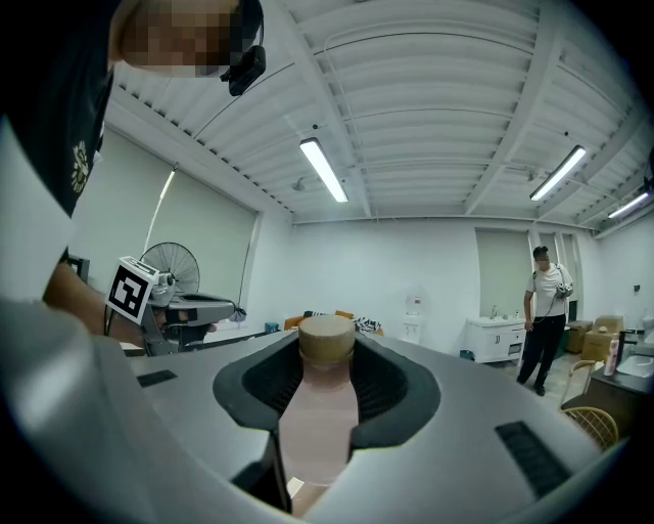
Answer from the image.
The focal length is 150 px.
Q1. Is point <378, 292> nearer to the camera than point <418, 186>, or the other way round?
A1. Point <418, 186>.

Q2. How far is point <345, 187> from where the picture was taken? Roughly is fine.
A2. Roughly 2.6 m.

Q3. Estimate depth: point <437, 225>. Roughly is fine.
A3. Roughly 2.7 m.

